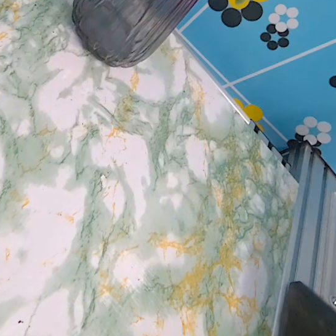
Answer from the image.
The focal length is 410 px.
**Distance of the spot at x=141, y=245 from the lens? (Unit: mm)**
403 millimetres

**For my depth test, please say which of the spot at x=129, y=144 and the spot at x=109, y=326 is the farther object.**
the spot at x=129, y=144

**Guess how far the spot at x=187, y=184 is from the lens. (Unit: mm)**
476 millimetres

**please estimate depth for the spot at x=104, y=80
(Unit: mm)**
435 millimetres

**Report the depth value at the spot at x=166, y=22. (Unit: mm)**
399 millimetres

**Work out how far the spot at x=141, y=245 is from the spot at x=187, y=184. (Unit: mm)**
99 millimetres

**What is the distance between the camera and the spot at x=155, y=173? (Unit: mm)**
445 millimetres

